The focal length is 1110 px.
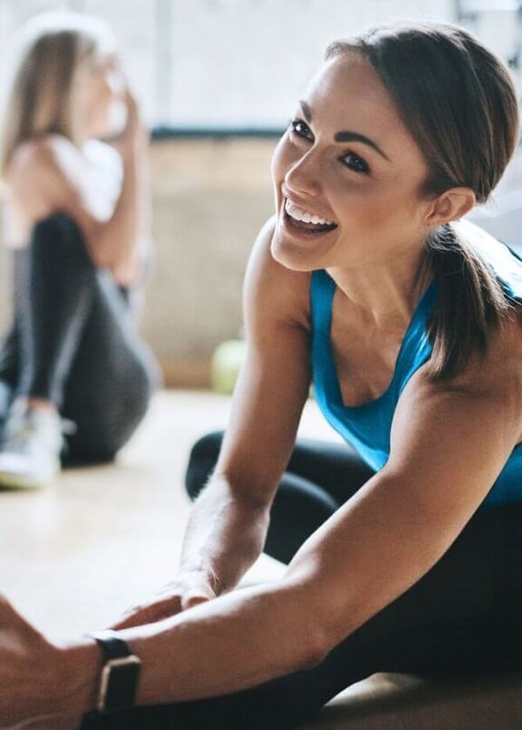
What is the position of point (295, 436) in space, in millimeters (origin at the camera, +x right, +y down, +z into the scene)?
(44, 90, 1388)

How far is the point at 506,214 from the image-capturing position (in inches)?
113

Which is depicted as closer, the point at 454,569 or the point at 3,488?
the point at 454,569

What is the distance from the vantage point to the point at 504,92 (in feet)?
3.51

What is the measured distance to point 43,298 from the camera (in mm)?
2541

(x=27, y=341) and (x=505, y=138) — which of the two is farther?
(x=27, y=341)

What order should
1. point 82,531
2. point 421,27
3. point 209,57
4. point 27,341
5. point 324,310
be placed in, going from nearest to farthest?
point 421,27
point 324,310
point 82,531
point 27,341
point 209,57

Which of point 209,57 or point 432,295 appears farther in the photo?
point 209,57

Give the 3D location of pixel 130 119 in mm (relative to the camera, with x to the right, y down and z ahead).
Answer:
(-319, -598, 2701)

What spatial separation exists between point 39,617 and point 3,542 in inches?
15.9

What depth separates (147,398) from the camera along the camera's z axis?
8.59 ft

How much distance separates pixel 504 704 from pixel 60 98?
1825 millimetres

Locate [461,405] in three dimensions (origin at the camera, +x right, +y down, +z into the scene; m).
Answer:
(0.19, 0.04, 1.03)

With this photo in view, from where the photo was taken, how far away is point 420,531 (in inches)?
39.4

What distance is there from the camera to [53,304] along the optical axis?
2.54 m

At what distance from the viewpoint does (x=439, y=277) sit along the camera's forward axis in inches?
44.8

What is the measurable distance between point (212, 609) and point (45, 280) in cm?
170

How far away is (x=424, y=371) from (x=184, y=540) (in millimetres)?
374

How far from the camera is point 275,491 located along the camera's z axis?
1348mm

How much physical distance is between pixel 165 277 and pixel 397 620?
2637mm

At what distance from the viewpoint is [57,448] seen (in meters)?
2.50

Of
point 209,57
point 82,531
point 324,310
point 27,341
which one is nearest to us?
point 324,310

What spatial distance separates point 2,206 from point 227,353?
3.05ft
